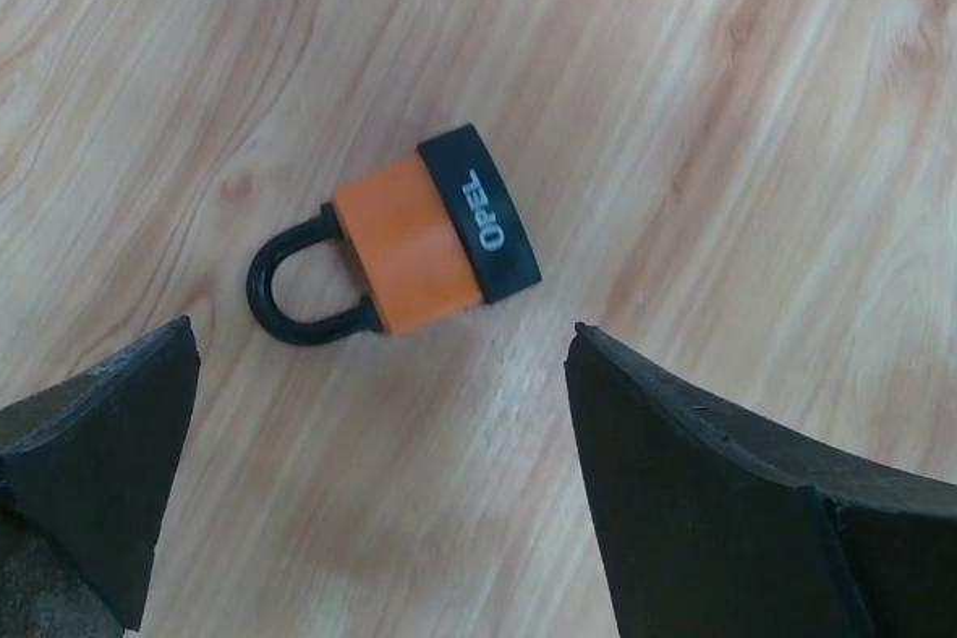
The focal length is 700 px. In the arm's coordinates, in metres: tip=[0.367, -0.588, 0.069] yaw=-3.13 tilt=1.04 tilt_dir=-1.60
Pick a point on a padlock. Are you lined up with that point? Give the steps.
Padlock: at (412, 246)
Spot straight below the gripper: (369, 343)
Offset right in the image ≈ 0.009 m
Offset up in the image ≈ 0.024 m
Image right, in the arm's axes = (cos(yaw), sin(yaw)) = (cos(-3.13), sin(-3.13)) = (-1.000, -0.012)
Image up, in the arm's axes = (-sin(yaw), cos(yaw)) = (0.012, -1.000)
Move = offset right × image right + offset up × image up = 0.009 × (-1.000, -0.012) + 0.024 × (0.012, -1.000) = (-0.009, -0.024) m
New position = tip + move = (0.367, -0.588) + (-0.009, -0.024) = (0.358, -0.612) m
Distance to move = √((-0.009)² + (-0.024)²) = 0.026 m
Lined up (within 0.02 m)? 0.026 ≥ 0.02, so no
